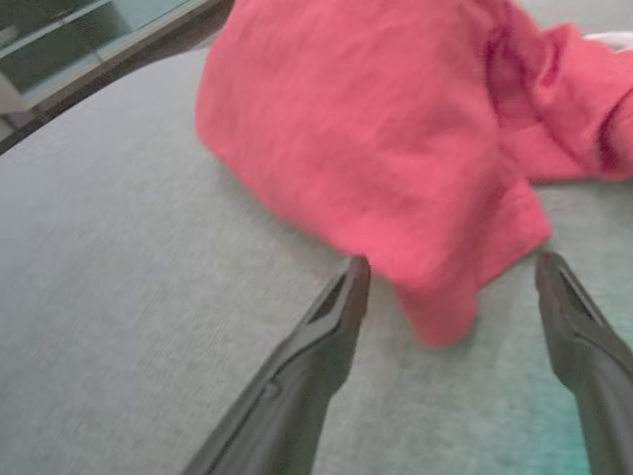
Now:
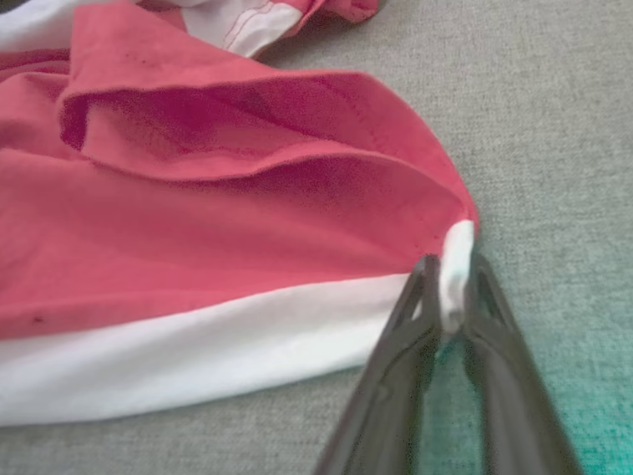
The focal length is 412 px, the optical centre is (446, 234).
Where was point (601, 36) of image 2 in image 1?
out of view
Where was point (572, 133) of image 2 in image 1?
out of view
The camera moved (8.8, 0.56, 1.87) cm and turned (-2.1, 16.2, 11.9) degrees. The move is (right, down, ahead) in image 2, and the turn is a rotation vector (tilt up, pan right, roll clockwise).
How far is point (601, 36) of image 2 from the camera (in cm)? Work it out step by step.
In image 1: out of view, so can't triangulate
Depth ≈ 14.5 cm
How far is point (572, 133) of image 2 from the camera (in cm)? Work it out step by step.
In image 1: out of view, so can't triangulate
Depth ≈ 11.9 cm
